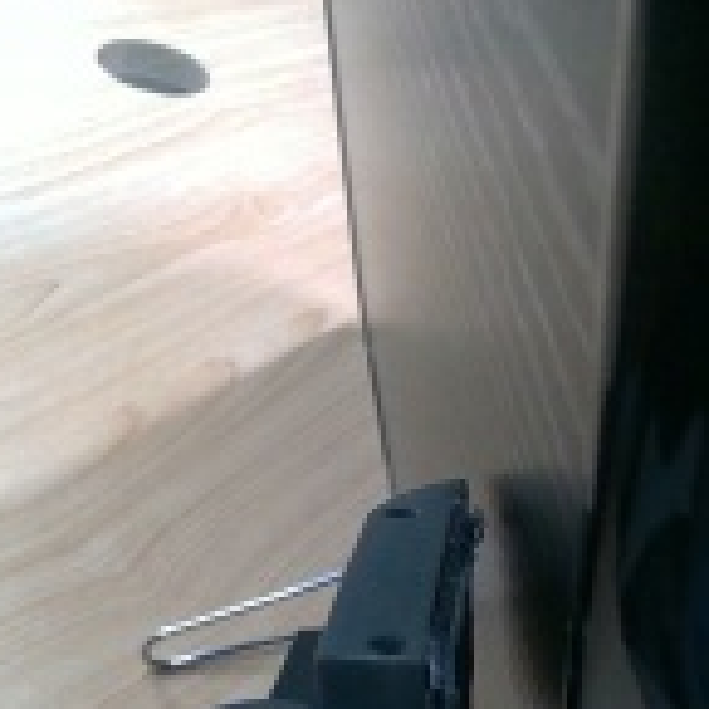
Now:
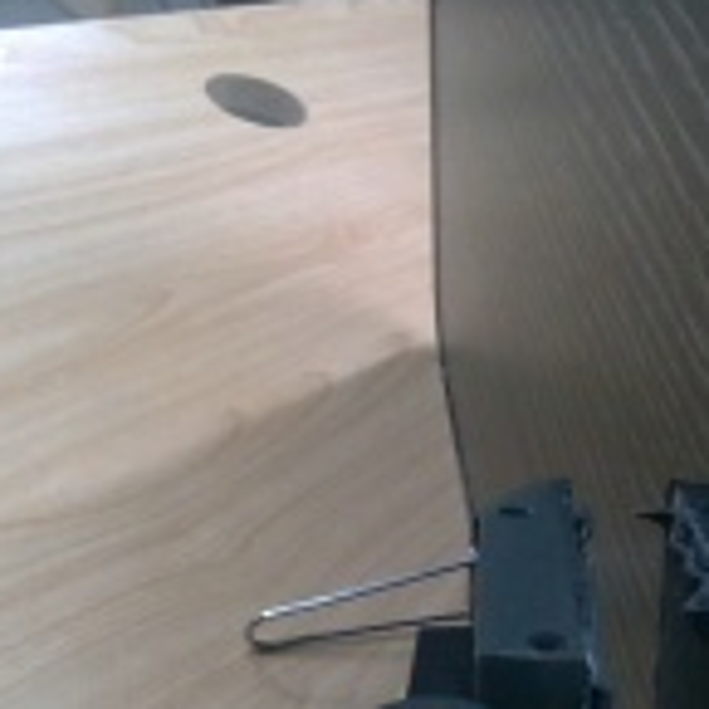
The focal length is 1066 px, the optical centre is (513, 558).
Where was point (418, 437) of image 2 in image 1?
[334, 423]
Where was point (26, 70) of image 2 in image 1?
out of view
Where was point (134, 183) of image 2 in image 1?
[18, 164]
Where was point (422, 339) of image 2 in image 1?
[342, 316]
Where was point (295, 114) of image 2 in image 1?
[197, 80]
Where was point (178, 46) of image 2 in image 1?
[67, 12]
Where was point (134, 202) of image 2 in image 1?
[17, 185]
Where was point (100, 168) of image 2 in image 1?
out of view
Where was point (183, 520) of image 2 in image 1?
[73, 532]
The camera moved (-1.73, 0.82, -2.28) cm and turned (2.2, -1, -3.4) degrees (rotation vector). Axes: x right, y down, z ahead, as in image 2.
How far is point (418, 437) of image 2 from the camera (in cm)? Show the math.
In image 1: (334, 423)
Lens distortion: small
Without the rotation = (334, 423) rotated by (-2.2, 1, 3.4) degrees = (361, 455)
Shift in x = 361 - 418 = -57 px
Pixels from centre = 361 - 513 = -152 px
Depth = (focal length × move right - pixels from centre × move ahead) / shift = (1066 × (-1.73) - (-152) × (-2.28)) / (-57) = (-1844.18 - 346.56) / (-57) = -2190.74 / (-57) = 38.4 cm
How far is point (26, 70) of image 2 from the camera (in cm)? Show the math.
In image 1: out of view, so can't triangulate
Estimated depth ≈ 45.8 cm
